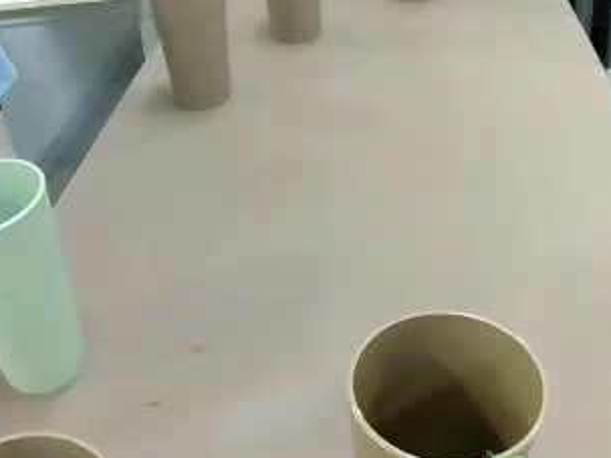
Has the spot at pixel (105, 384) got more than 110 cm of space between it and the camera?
no

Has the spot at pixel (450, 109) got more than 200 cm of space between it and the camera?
no

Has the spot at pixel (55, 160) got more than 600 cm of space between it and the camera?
no

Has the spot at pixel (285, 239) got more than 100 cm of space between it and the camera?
no

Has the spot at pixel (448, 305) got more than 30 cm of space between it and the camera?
yes

